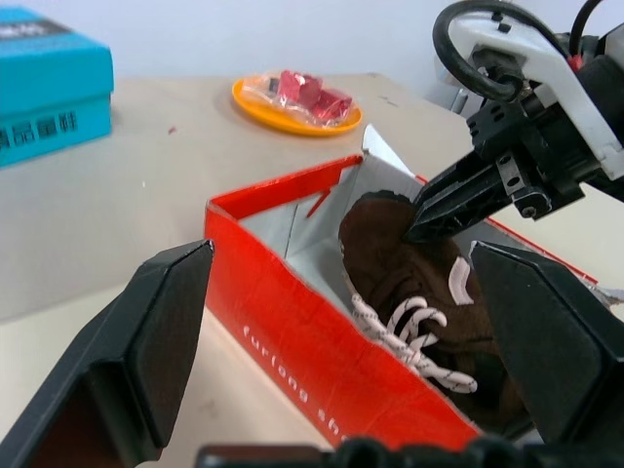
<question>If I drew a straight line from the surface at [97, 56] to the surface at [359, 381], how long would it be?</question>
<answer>Roughly 373 millimetres.</answer>
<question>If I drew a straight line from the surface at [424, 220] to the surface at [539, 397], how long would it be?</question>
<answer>Roughly 168 millimetres.</answer>
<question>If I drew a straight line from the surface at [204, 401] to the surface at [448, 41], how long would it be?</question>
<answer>Roughly 218 millimetres.</answer>
